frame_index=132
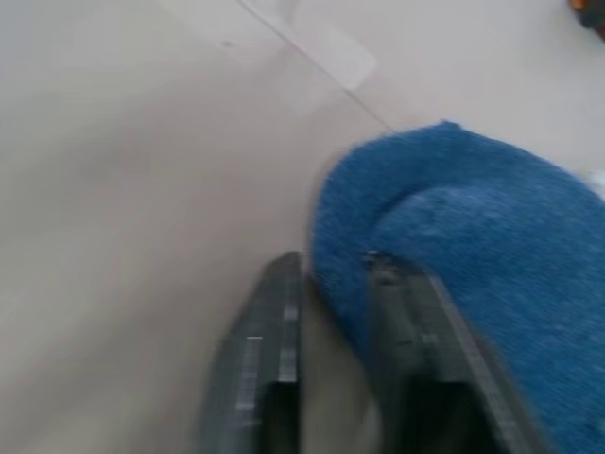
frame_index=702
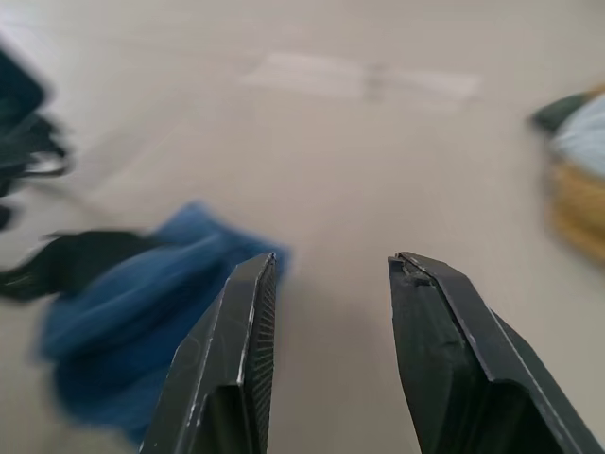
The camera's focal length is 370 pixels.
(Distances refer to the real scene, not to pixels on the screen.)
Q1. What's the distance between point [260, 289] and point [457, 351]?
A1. 3.8 centimeters

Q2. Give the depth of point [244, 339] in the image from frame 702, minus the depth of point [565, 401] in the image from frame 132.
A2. -2.5 centimeters

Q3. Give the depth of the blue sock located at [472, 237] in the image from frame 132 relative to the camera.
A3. 10.1 centimeters

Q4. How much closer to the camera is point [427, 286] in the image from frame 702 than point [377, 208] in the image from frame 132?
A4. 3.0 centimeters

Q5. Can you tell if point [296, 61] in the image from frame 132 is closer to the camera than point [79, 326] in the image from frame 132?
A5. no

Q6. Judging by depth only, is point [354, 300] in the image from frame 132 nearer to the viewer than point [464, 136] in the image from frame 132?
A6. yes

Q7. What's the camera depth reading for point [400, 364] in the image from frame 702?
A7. 8.8 centimeters

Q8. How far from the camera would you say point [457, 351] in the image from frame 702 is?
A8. 6.2 centimeters

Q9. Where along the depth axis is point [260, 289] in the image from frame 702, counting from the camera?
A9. 7.7 centimeters

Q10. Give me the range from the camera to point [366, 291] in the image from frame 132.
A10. 9.5 centimeters

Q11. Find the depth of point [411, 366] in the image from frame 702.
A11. 7.8 centimeters

